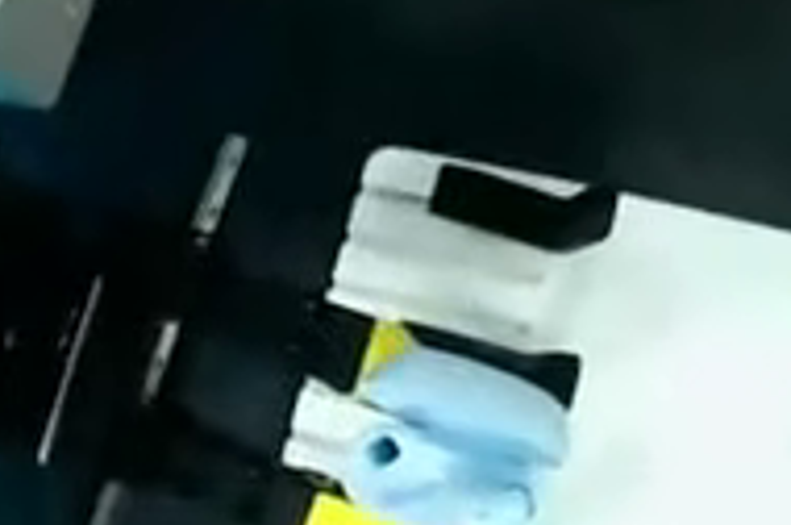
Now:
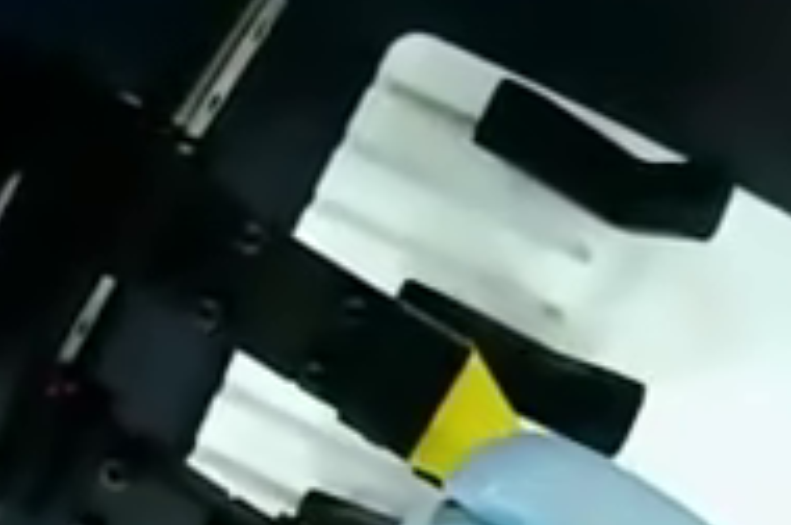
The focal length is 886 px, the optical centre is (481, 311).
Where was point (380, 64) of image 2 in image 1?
[362, 177]
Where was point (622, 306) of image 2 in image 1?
[576, 311]
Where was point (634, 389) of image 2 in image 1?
[571, 361]
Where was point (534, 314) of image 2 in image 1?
[511, 332]
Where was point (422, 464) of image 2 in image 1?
[362, 390]
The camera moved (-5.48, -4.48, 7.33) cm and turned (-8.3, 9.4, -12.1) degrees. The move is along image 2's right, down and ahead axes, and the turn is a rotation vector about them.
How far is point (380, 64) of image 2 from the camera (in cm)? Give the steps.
In image 1: (362, 177)
Lens distortion: too large to triangulate
Depth ≈ 25.6 cm
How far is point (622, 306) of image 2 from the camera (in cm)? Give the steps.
In image 1: (576, 311)
Lens distortion: small
With the camera's turn undone = (576, 311) rotated by (8.3, -9.4, 12.1) degrees = (443, 187)
Parallax in x = 443 − 622 = -179 px
Pixels from centre = 443 − 481 = -38 px
Depth = (focal length × move right − pixels from centre × move ahead) ÷ parallax = (886 × (-5.48) − (-38) × 7.33) ÷ (-179) = (-4855.28 − (-278.54)) ÷ (-179) = -4576.74 ÷ (-179) = 25.6 cm
